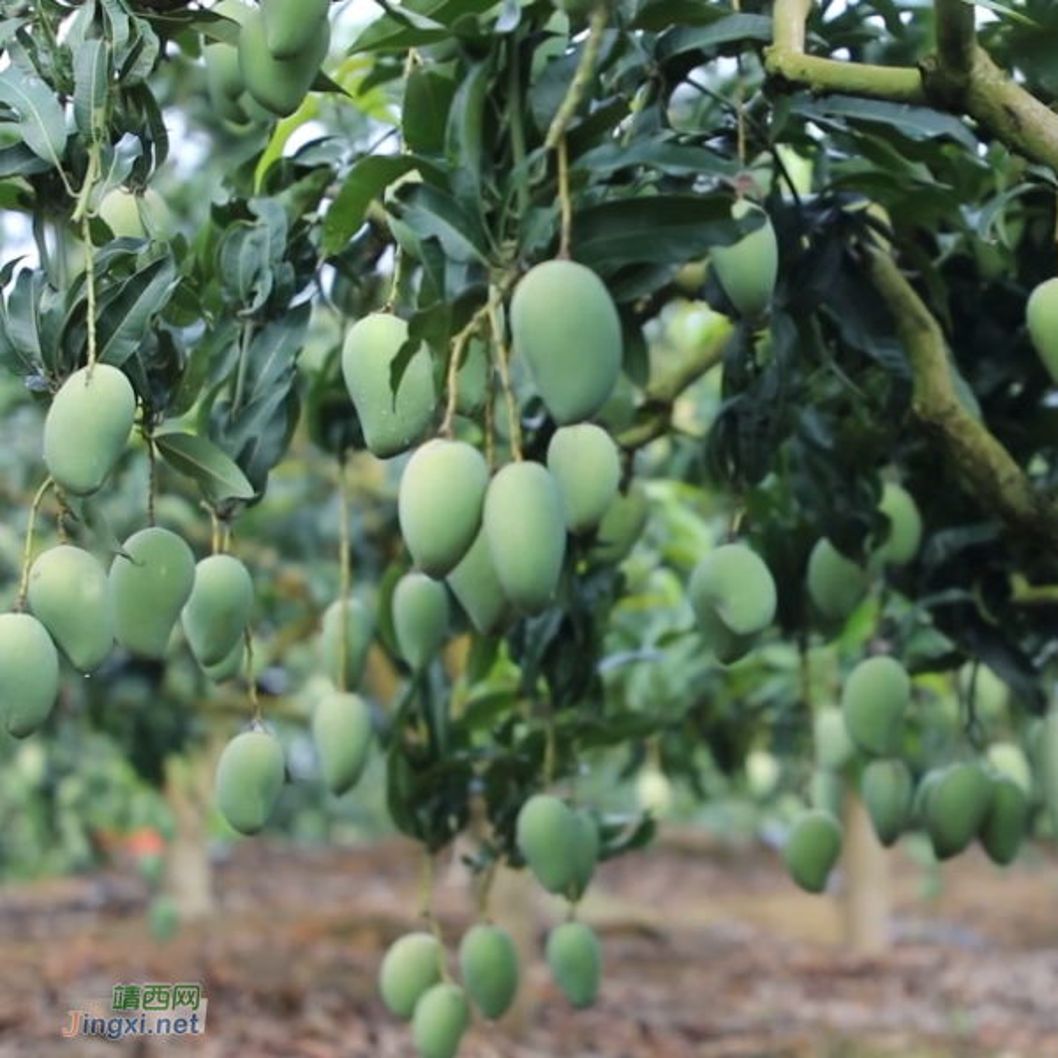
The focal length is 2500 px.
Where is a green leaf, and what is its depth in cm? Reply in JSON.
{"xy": [656, 230], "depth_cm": 161.6}
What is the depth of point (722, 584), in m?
2.064
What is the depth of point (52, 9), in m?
1.808
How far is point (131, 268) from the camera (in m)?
1.786
